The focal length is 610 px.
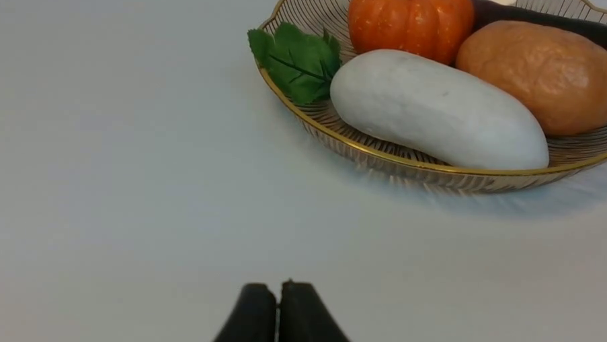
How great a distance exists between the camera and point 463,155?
0.316 m

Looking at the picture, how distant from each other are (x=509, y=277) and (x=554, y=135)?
9.7cm

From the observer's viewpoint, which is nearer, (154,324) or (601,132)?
(154,324)

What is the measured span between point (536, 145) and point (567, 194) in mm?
47

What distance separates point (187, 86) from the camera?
16.51 inches

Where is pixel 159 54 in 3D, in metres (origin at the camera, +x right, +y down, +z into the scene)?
(-0.108, -0.088, 0.453)

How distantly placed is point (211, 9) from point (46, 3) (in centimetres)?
14.5

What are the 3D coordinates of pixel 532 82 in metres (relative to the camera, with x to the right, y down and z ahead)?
(0.121, -0.047, 0.332)

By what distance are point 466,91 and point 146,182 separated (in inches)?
7.10

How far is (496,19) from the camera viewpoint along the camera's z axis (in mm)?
399

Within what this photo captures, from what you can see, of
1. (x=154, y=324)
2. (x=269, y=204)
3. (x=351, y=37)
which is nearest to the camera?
(x=154, y=324)

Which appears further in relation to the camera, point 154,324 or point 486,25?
point 486,25

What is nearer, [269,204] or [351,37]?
[269,204]

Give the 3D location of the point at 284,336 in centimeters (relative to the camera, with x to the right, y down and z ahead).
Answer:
(-0.3, 2.7, 9.8)

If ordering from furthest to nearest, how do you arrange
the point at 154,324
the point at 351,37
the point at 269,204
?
the point at 351,37, the point at 269,204, the point at 154,324

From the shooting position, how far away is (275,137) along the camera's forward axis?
1.237 feet

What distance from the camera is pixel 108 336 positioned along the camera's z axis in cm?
26.4

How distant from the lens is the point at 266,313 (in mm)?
101

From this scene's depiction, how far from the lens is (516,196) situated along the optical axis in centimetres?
34.1

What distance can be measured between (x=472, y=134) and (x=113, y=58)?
0.892 feet

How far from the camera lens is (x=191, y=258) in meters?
0.300

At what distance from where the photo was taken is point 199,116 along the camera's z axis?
0.392m

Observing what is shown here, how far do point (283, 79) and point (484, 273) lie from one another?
0.153m
